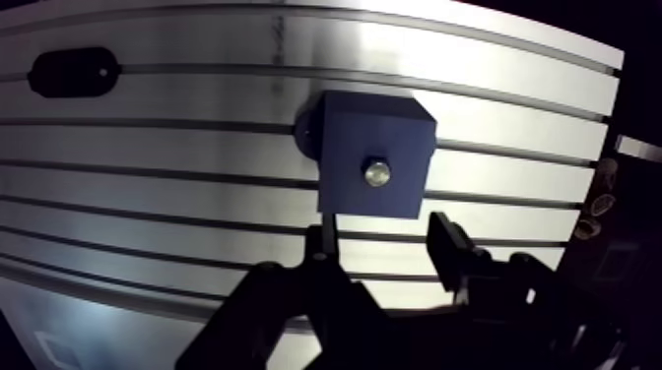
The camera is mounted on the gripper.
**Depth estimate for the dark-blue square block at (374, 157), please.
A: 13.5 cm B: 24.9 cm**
B

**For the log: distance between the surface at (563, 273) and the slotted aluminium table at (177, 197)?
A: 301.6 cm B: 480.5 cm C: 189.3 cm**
C

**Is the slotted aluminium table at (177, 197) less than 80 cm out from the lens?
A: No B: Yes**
B

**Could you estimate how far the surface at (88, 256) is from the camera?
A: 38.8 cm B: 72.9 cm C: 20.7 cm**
A

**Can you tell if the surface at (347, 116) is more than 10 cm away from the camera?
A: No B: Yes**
B

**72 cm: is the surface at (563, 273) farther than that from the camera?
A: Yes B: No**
A

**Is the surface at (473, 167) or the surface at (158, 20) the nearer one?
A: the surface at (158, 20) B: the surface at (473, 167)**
A

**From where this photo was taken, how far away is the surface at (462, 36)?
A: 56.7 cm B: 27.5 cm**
B

